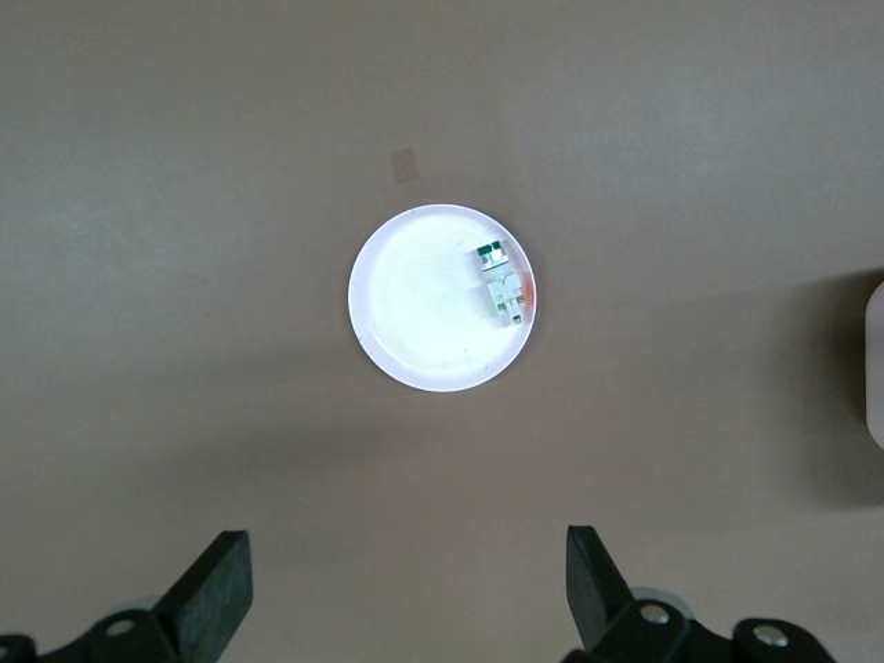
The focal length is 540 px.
Prompt: Am I right that the plate at (424,318) is wider than 100 mm?
Response: yep

